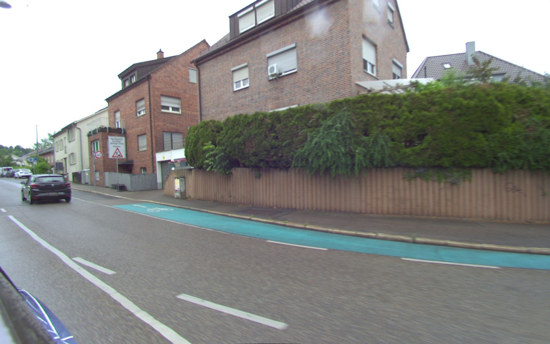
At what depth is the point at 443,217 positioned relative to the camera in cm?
920

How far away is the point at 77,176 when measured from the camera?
3040 cm

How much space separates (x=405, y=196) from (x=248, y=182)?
244 inches

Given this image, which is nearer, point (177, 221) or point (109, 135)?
point (177, 221)

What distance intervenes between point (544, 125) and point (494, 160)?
1.48 metres

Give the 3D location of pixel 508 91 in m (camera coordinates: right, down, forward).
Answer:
(7.04, -2.27, 8.44)

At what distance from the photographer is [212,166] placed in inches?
489

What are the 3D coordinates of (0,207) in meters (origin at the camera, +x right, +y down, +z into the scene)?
(-13.66, 1.79, 14.46)

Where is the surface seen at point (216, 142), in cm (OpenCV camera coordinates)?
(-243, -126, 1292)

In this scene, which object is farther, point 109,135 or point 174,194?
point 109,135

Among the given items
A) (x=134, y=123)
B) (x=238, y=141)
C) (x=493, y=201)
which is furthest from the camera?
(x=134, y=123)

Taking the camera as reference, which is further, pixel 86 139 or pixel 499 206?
pixel 86 139

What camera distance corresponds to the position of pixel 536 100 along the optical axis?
843cm

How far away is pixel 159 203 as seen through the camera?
49.2 ft

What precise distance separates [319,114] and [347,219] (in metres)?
3.66

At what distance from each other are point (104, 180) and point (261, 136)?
64.4ft

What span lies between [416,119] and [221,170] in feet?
26.8

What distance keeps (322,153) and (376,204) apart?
98.2 inches

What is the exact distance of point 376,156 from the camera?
9320mm

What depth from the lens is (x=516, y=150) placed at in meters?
8.44

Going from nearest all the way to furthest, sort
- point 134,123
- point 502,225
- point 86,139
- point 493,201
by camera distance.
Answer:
point 502,225 < point 493,201 < point 134,123 < point 86,139

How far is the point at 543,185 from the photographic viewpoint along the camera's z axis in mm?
8721

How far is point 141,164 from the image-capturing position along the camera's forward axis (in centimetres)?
2408
